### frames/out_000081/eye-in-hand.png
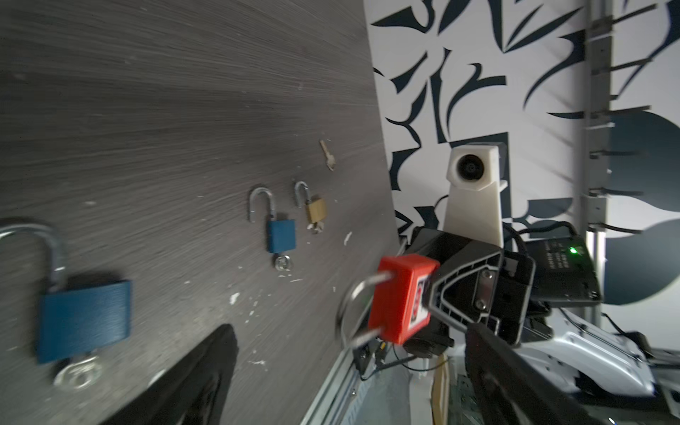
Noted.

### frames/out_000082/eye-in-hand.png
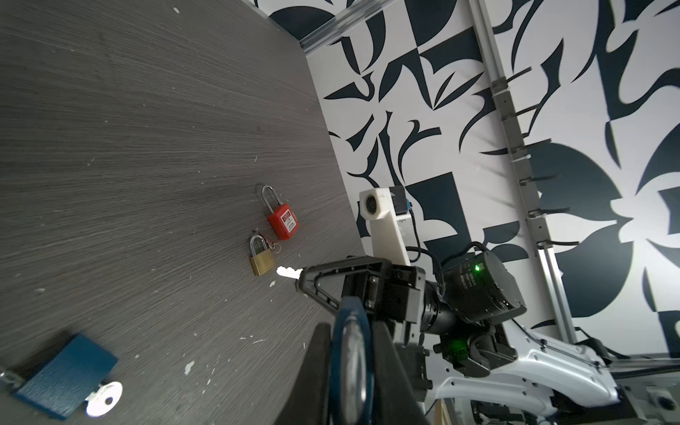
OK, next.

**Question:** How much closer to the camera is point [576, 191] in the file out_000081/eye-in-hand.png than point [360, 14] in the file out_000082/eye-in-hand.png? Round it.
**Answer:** 11 cm

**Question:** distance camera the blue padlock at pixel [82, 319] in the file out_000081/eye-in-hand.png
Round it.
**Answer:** 14 cm

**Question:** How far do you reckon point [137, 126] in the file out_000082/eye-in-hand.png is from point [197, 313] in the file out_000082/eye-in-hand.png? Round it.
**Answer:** 20 cm

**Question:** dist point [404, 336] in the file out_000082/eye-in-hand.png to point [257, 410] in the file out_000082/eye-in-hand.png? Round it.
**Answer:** 22 cm

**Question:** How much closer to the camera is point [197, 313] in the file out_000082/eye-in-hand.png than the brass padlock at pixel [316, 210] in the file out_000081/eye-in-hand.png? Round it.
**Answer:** 9 cm

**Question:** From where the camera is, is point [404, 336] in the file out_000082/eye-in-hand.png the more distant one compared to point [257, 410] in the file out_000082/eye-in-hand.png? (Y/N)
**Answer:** N

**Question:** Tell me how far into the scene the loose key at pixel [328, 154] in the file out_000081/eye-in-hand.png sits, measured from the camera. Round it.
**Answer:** 40 cm

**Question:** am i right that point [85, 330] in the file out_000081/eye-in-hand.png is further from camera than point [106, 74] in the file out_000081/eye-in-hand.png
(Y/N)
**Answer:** N

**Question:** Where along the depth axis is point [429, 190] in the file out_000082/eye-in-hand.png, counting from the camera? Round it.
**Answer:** 68 cm

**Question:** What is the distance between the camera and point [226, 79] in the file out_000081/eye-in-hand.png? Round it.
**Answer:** 24 cm

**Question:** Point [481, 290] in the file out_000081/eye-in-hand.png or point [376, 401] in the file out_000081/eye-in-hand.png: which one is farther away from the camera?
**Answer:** Point [376, 401] in the file out_000081/eye-in-hand.png

